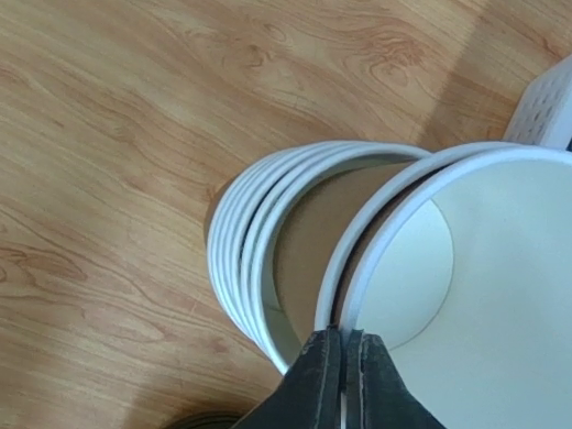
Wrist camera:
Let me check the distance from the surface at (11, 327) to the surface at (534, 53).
33.7 centimetres.
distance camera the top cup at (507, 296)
20.3 centimetres.
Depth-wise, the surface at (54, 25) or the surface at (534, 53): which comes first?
The surface at (54, 25).
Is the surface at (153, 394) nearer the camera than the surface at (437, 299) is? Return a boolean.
False
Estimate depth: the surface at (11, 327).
36.4 centimetres.
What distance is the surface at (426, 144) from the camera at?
41.9 centimetres.
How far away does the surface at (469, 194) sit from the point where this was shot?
20.3 centimetres.
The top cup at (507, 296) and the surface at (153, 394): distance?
24.1 centimetres.
